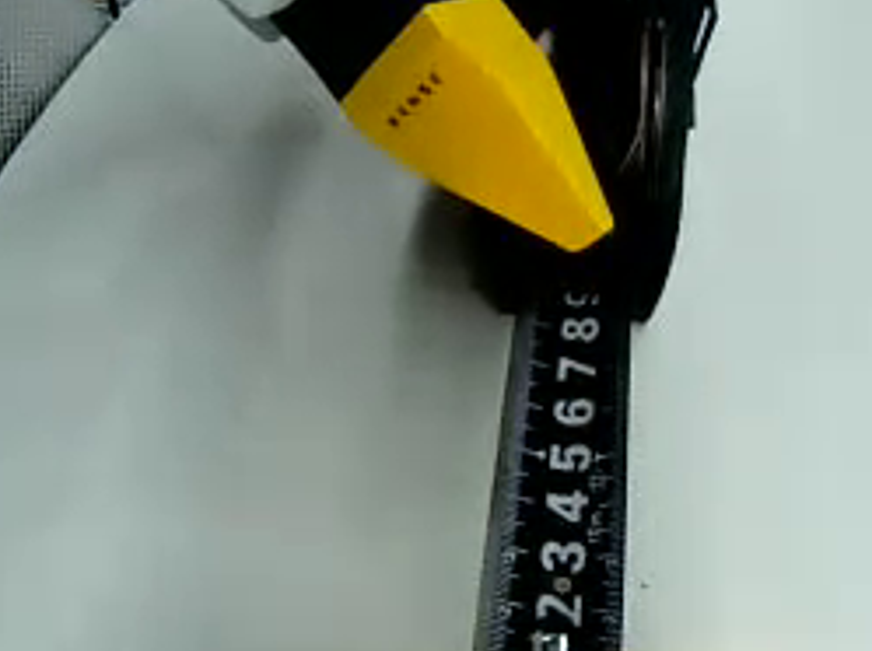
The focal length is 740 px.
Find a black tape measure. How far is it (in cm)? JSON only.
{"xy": [558, 477], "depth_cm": 12.6}
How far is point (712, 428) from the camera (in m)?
0.152
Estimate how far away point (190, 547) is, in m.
0.142
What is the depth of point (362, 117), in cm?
10.9
